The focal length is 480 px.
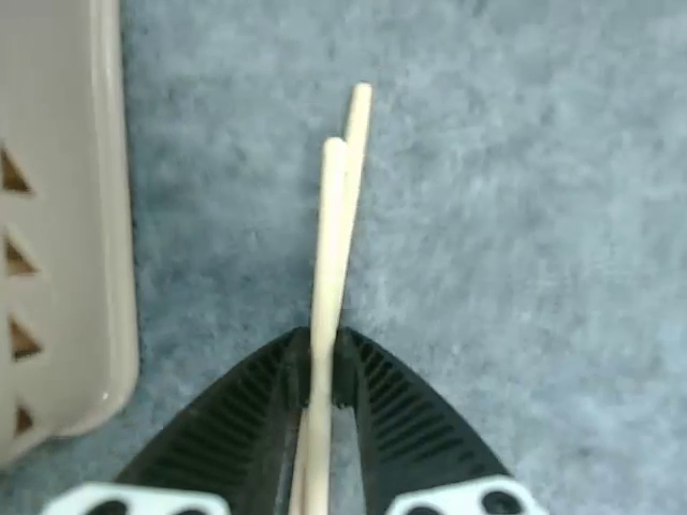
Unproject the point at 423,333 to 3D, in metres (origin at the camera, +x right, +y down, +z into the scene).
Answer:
(0.021, 0.022, 0.138)

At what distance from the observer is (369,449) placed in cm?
9.0

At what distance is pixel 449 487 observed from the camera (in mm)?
80

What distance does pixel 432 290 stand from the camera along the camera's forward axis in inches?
5.41

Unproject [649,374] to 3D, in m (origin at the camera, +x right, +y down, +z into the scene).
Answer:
(0.079, 0.031, 0.129)

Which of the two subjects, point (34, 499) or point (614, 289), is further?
point (34, 499)

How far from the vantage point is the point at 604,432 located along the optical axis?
5.19 inches

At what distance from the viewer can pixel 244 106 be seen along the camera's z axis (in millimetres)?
140

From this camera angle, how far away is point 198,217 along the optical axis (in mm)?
146

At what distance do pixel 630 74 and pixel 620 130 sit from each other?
0.01 meters

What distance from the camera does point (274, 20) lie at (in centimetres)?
13.6

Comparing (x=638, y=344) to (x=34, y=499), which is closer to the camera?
(x=638, y=344)

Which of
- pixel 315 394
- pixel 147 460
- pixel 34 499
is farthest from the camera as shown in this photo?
pixel 34 499

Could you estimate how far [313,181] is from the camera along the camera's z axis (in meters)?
0.14

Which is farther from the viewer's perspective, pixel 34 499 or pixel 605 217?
pixel 34 499

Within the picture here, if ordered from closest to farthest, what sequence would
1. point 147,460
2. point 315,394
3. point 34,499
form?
point 147,460 → point 315,394 → point 34,499

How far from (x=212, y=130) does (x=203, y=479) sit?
0.10m

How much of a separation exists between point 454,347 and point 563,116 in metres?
0.07

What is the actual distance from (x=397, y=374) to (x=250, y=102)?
8.7cm

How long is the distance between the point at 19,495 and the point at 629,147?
0.701ft

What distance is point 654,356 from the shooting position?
12.8cm

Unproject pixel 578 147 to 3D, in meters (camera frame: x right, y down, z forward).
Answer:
(0.060, -0.029, 0.128)
